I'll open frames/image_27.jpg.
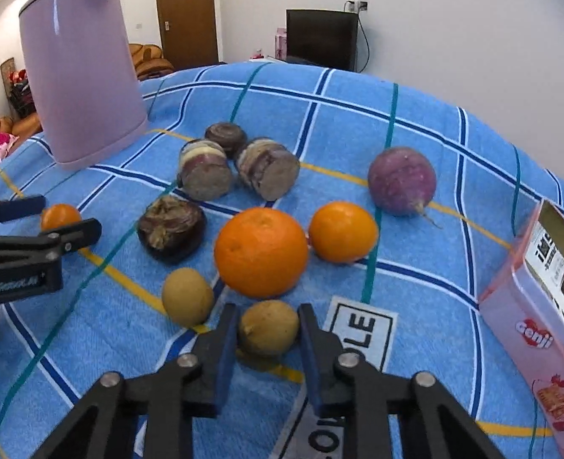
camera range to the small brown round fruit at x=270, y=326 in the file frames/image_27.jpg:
9.9 centimeters
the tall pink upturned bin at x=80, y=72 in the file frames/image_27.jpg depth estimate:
16.2 centimeters
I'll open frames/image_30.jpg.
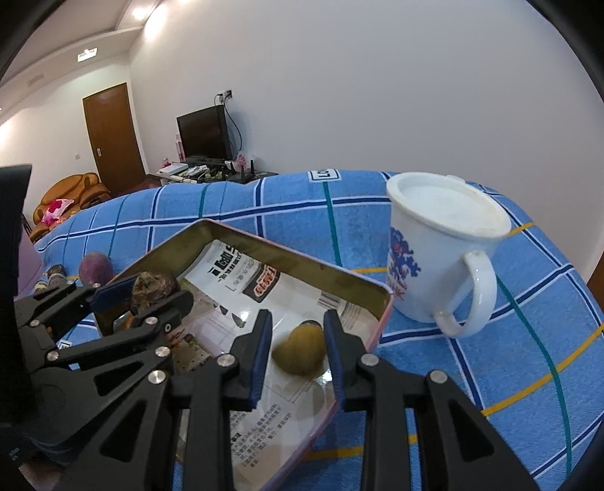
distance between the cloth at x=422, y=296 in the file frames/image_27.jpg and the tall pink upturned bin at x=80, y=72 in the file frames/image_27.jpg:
34.4 centimeters
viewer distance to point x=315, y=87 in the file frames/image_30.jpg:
99.9 centimeters
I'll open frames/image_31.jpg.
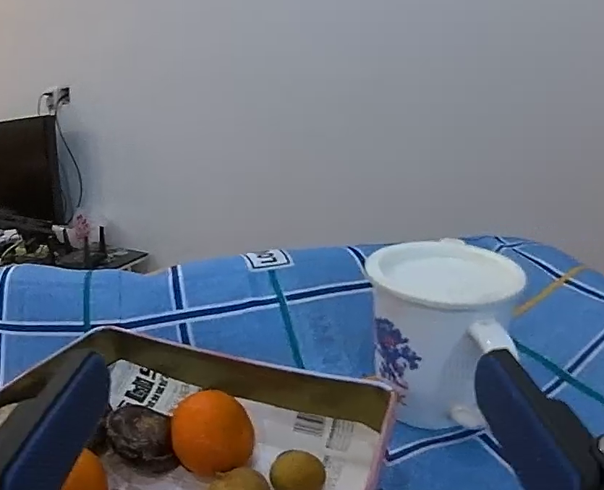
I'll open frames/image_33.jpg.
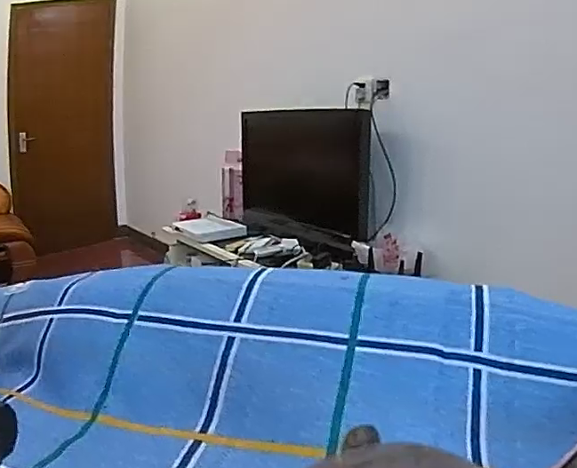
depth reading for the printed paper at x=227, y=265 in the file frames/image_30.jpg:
22.7 centimeters
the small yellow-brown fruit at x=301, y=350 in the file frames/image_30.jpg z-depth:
13.6 centimeters
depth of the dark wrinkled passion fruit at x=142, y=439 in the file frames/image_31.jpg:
20.5 centimeters
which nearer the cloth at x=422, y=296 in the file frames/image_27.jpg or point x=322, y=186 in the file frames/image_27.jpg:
The cloth at x=422, y=296 in the file frames/image_27.jpg
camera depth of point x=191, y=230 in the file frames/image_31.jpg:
150.3 centimeters
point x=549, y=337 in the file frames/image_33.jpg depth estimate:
30.5 centimeters
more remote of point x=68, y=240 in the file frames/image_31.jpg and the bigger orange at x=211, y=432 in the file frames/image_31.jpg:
Point x=68, y=240 in the file frames/image_31.jpg
